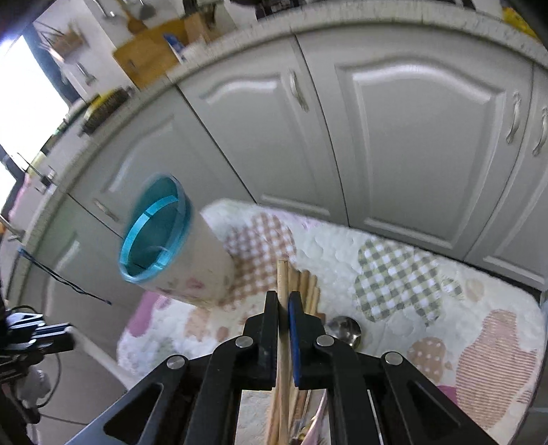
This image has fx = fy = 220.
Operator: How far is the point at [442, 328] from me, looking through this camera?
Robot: 14.9 centimeters
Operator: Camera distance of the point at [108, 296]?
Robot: 52.7 centimeters
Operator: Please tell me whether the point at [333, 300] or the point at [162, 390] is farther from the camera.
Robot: the point at [333, 300]
